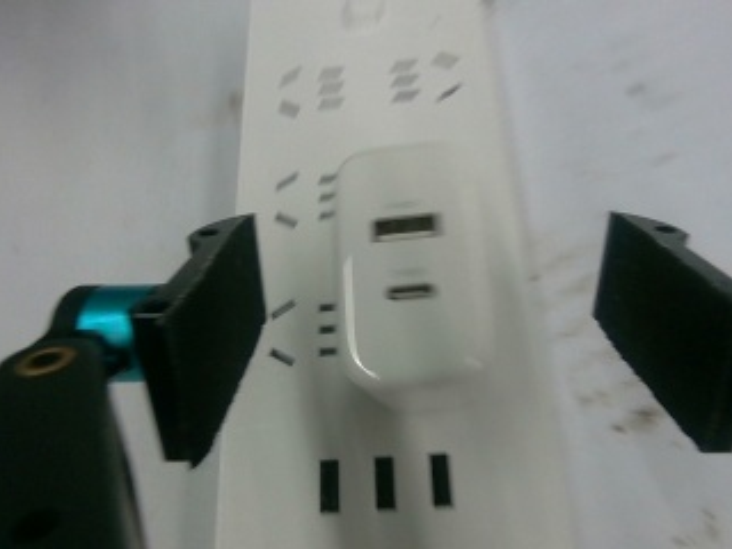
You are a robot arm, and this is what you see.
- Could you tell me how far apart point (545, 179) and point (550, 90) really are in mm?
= 41
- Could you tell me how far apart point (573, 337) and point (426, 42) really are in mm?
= 112
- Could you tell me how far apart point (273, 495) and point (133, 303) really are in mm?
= 68
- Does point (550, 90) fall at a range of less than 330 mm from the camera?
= Yes.
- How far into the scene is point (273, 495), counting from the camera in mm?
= 127
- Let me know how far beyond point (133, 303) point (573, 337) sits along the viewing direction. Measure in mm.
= 74
